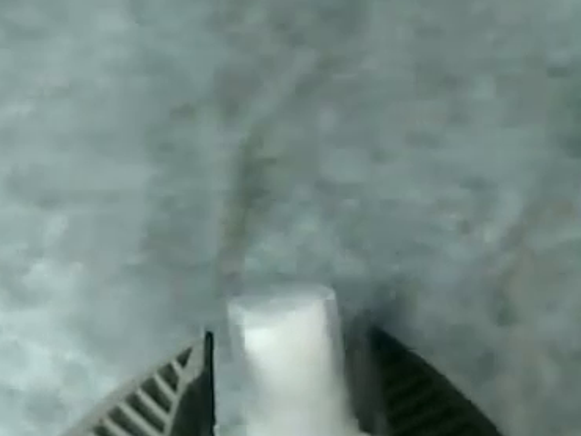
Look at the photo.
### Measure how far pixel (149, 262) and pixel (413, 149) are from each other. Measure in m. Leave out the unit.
0.051

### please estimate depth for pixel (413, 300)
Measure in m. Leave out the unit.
0.129

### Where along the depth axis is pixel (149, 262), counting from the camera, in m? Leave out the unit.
0.128

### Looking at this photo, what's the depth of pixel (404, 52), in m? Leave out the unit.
0.119

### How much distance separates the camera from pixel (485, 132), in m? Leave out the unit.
0.121

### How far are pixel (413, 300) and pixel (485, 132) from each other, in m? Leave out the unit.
0.032

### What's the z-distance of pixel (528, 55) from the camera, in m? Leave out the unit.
0.118

